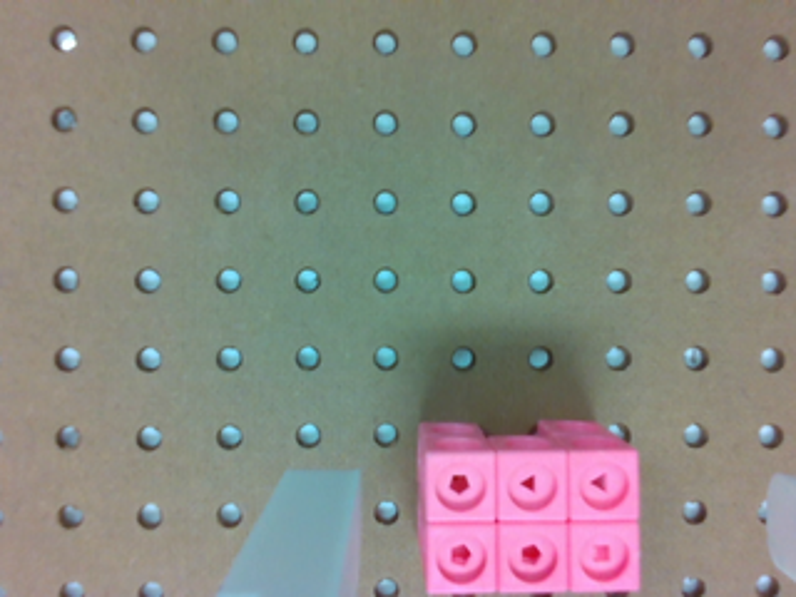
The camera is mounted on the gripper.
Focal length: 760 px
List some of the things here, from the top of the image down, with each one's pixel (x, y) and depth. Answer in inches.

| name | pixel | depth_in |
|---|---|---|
| pink plastic block | [546, 429] | 9.1 |
| pink plastic block | [531, 471] | 8.0 |
| pink plastic block | [603, 471] | 8.0 |
| pink plastic block | [456, 473] | 8.0 |
| pink plastic block | [603, 555] | 8.2 |
| pink plastic block | [533, 558] | 8.2 |
| pink plastic block | [456, 558] | 8.2 |

